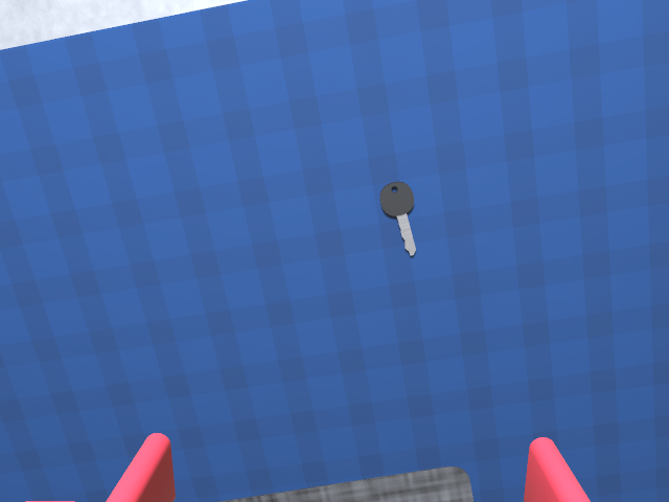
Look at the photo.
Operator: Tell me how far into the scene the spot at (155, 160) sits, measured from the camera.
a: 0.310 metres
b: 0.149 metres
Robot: a
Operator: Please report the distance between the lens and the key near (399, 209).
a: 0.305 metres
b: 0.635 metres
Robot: a
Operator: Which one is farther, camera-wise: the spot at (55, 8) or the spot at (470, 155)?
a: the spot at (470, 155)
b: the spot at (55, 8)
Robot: b
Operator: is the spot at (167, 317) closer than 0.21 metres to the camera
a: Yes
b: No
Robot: b
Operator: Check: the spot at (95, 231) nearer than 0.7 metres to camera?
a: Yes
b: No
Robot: a
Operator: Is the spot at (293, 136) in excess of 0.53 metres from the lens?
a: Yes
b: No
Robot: b
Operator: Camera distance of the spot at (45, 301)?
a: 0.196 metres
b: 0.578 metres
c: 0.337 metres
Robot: c
